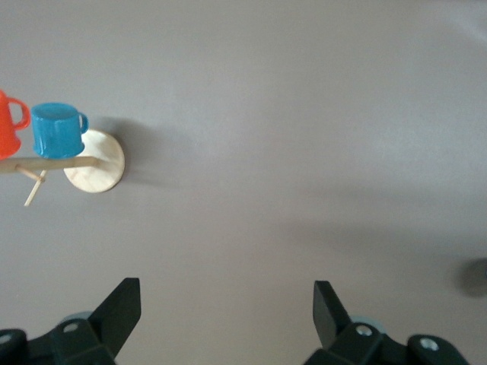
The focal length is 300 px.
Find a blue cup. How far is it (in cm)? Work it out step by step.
Pixel: (59, 125)
Endpoints: (59, 103), (59, 158)
Size in the image = 158 − 103 = 55 px
Physical size ≈ 9.0 cm
Depth = focal length × physical size / size in the image = 300 × 9.0 / 55 = 49.1 cm
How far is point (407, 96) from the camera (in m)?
0.565
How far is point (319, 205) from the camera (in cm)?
59.7
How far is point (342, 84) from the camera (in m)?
0.569
